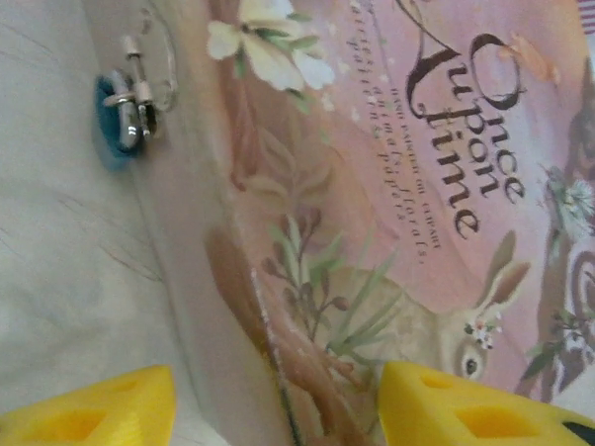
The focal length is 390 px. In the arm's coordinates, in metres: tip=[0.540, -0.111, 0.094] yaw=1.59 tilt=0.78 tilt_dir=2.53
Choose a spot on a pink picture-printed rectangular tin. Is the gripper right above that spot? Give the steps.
Pink picture-printed rectangular tin: pixel (479, 178)
Spot straight below the gripper: (276, 385)
Error right in the image: about 0.068 m
Error up in the image: about 0.058 m
Image right, in the arm's axes = (cos(yaw), sin(yaw)) = (cos(1.59), sin(1.59)) = (-0.019, 1.000)
Image up, in the arm's axes = (-sin(yaw), cos(yaw)) = (-1.000, -0.019)
Move = error right * image right + error up * image up = 0.068 * (-0.019, 1.000) + 0.058 * (-1.000, -0.019) = (-0.059, 0.067) m
Target = tip + move = (0.540, -0.111) + (-0.059, 0.067) = (0.481, -0.044) m
Distance to move = sqrt((-0.059)^2 + 0.067^2) = 0.089 m
Lined up (within 0.02 m)? 0.089 >= 0.02, so no
